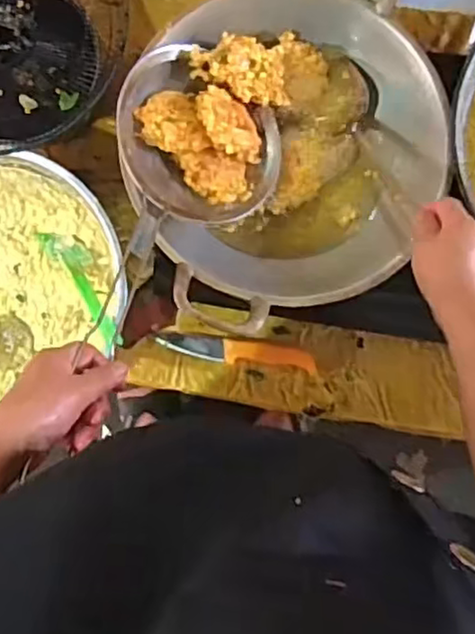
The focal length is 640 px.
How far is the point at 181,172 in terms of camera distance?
74.7cm

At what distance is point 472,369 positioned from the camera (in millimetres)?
514

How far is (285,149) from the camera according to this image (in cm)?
80.0

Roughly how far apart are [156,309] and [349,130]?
1.216 ft

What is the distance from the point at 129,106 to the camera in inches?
26.85

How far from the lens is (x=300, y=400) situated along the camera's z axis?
983 mm

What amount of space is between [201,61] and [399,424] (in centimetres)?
56.9

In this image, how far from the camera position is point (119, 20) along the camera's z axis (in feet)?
2.597

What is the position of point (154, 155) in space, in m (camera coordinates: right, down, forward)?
(-0.096, -0.188, 0.714)

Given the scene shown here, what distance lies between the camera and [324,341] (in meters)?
0.985

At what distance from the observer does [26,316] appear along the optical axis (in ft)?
2.910

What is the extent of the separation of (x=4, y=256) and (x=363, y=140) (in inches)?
20.02

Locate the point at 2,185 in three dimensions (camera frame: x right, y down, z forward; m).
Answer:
(-0.339, -0.190, 0.866)

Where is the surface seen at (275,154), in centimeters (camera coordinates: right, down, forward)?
(4.6, -20.3, 78.3)

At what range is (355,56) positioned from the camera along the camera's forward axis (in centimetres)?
77.8
